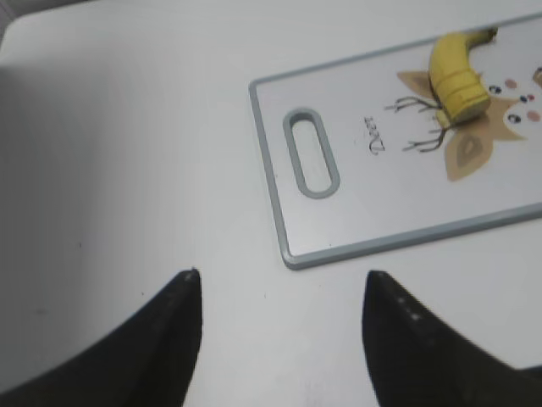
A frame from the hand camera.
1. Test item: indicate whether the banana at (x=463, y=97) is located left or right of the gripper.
right
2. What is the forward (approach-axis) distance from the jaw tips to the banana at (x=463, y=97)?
29.0 cm
